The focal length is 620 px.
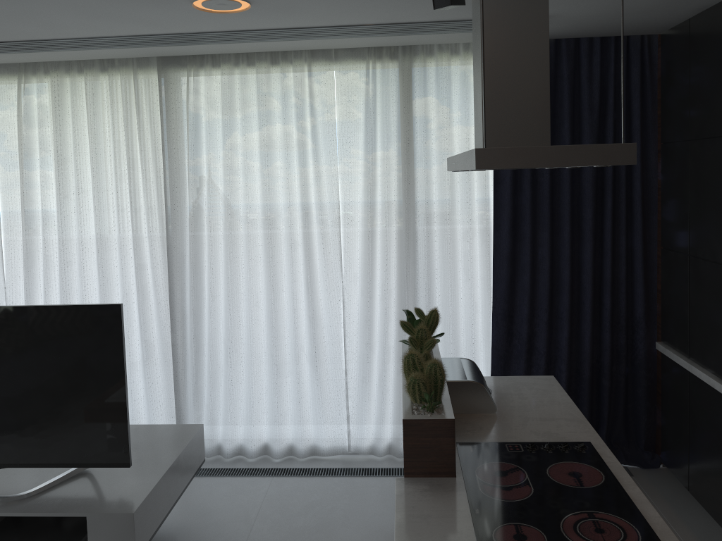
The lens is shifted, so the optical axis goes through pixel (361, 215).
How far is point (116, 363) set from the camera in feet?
8.58

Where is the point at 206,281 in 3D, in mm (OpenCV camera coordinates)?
(-980, 423, 3964)

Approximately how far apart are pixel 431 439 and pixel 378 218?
192 cm

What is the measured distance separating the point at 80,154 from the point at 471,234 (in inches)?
99.1

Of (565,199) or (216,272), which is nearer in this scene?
(565,199)

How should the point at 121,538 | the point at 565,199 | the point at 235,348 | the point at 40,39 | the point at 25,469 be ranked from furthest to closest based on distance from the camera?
the point at 235,348, the point at 565,199, the point at 40,39, the point at 25,469, the point at 121,538

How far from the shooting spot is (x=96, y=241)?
12.9 feet

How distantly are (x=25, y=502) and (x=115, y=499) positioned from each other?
1.22ft

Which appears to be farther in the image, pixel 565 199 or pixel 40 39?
pixel 565 199

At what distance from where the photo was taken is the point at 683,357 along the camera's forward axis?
335 centimetres

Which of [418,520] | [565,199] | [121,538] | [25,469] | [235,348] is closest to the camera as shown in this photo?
[418,520]

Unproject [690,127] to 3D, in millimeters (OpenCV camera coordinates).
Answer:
(1705, -455, 3222)

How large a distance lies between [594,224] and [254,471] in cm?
255

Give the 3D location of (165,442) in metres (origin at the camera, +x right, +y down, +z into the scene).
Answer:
(-0.97, 1.13, 3.09)

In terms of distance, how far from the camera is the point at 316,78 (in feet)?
12.5

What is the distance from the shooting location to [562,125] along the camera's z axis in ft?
12.1

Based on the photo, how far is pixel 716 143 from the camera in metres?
2.96

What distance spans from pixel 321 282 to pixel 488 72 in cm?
201

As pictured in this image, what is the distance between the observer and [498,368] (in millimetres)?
3795

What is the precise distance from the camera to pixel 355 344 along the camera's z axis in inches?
154

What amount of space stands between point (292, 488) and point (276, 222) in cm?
157

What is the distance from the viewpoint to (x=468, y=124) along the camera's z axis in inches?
148

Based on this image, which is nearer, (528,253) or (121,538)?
(121,538)
